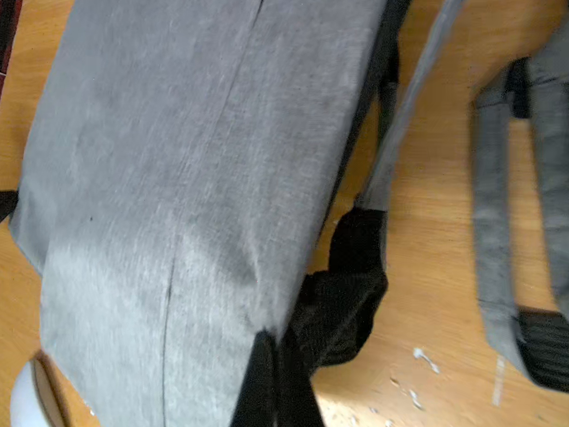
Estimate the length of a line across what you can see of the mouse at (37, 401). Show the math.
True span ≈ 5.7 cm
Opposite edges: (10, 403), (62, 400)
Apparent span = √((62 − 10)² + (403 − 400)²) = 52 px
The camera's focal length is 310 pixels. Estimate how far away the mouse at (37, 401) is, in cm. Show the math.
Distance = focal length × true span ÷ apparent span = 310 × 5.7 ÷ 52 = 34.0 cm
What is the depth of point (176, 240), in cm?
12.1
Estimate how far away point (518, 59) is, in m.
0.19
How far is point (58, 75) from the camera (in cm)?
33.7
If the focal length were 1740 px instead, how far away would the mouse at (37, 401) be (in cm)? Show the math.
Distance = focal length × true span ÷ apparent span = 1740 × 5.7 ÷ 52 = 190.7 cm
